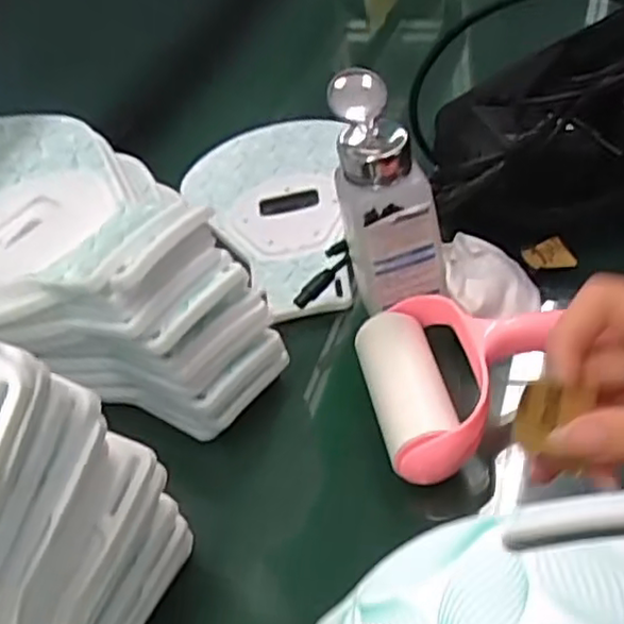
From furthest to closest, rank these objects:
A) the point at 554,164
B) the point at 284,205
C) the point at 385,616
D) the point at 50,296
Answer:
the point at 284,205 → the point at 554,164 → the point at 50,296 → the point at 385,616

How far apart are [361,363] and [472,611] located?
1.045 ft

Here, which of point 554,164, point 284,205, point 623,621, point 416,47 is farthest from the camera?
point 416,47

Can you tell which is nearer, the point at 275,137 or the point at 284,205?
the point at 284,205

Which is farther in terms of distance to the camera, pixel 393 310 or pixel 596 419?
pixel 393 310

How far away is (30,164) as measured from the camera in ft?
1.699

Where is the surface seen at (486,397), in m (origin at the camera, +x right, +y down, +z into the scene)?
(0.094, 0.045, 0.362)

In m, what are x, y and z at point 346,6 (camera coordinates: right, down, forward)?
(0.080, -0.538, 1.397)

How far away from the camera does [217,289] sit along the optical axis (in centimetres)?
40.2

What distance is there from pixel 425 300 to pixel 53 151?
26.4 centimetres

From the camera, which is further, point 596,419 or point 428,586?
point 596,419

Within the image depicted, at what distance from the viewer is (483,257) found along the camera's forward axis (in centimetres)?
47.4

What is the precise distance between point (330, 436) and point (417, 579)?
33.8 cm

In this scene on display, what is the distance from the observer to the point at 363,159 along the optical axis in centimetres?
40.4

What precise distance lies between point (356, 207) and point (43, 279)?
170 millimetres

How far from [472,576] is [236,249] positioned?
482 millimetres

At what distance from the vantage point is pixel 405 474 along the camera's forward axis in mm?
372

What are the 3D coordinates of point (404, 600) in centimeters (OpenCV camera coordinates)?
(1.7, 5.3, 12.1)

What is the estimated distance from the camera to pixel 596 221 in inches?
19.35

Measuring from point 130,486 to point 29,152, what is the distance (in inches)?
11.61

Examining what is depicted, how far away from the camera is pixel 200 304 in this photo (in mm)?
394

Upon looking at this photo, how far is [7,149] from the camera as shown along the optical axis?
53.4 centimetres

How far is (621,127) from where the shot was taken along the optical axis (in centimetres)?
49.1
